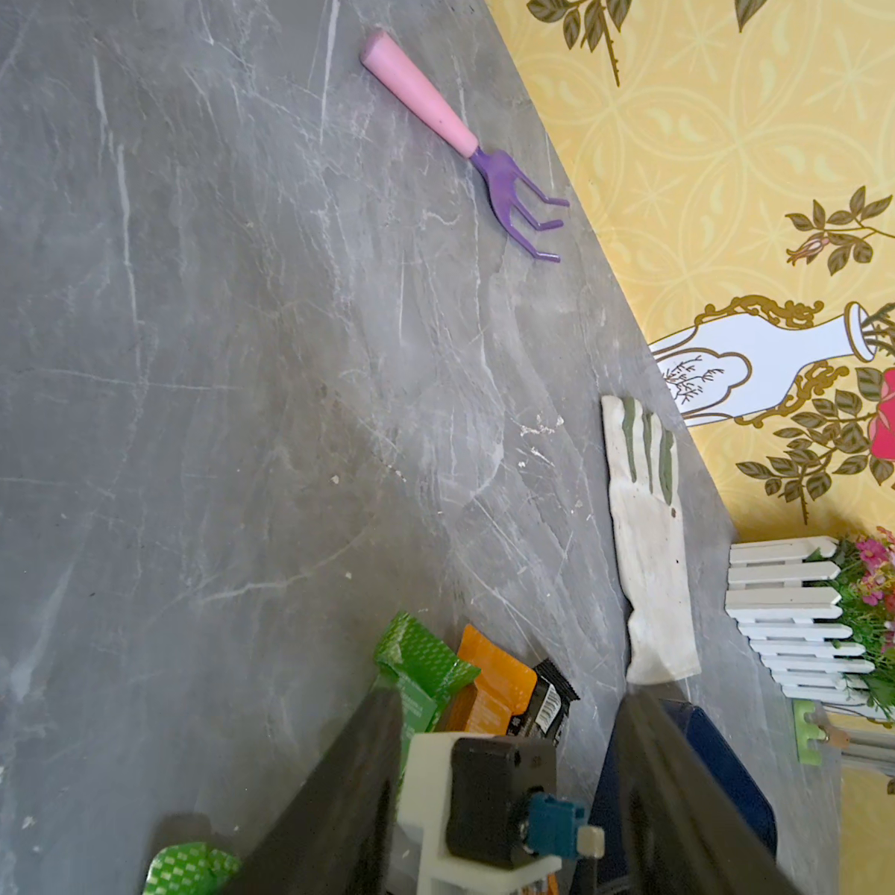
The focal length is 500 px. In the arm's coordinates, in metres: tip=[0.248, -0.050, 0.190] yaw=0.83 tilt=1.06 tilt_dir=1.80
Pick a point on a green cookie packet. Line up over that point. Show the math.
Green cookie packet: pixel (420, 666)
Spot straight below the gripper: (200, 663)
Offset right in the picture ≈ 0.105 m
Offset up in the picture ≈ -0.005 m
Picture right, in the arm's axes = (cos(yaw), sin(yaw)) = (cos(0.83), sin(0.83)) = (0.675, 0.738)
Picture up, in the arm's axes = (-sin(yaw), cos(yaw)) = (-0.738, 0.675)
Move = offset right * picture right + offset up * picture up = 0.105 * (0.675, 0.738) + (-0.005) * (-0.738, 0.675) = (0.075, 0.074) m
Goal = tip + move = (0.248, -0.050) + (0.075, 0.074) = (0.323, 0.024) m
Length of the move = sqrt(0.075^2 + 0.074^2) = 0.105 m
Lined up already (within 0.02 m)? 0.105 >= 0.02, so no
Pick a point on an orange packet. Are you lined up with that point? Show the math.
Orange packet: pixel (485, 706)
Spot straight below the gripper: (200, 663)
Offset right in the picture ≈ 0.154 m
Offset up in the picture ≈ -0.029 m
Picture right, in the arm's axes = (cos(yaw), sin(yaw)) = (cos(0.83), sin(0.83)) = (0.675, 0.738)
Picture up, in the arm's axes = (-sin(yaw), cos(yaw)) = (-0.738, 0.675)
Move = offset right * picture right + offset up * picture up = 0.154 * (0.675, 0.738) + (-0.029) * (-0.738, 0.675) = (0.125, 0.094) m
Goal = tip + move = (0.248, -0.050) + (0.125, 0.094) = (0.373, 0.044) m
Length of the move = sqrt(0.125^2 + 0.094^2) = 0.156 m
Lined up (within 0.02 m)? 0.156 >= 0.02, so no
